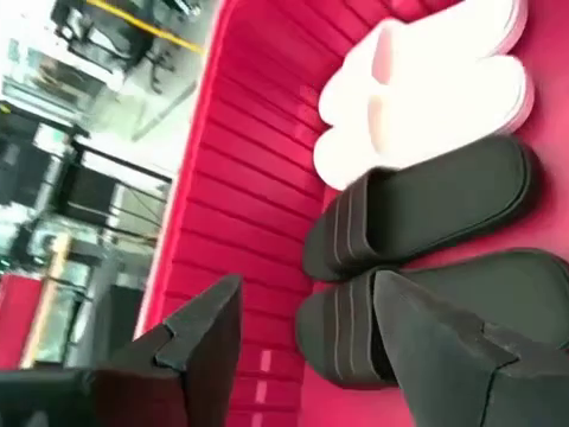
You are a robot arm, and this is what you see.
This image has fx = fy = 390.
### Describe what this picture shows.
A gripper reaches into a bright pinkish-red bin holding a pair of black slides and a pair of pale pink slides, with a blurry room in the background.

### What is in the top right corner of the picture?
It is a pair of pale pink, nearly white slides.

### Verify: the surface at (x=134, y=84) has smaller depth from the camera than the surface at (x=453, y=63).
no

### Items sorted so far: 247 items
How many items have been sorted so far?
247 items

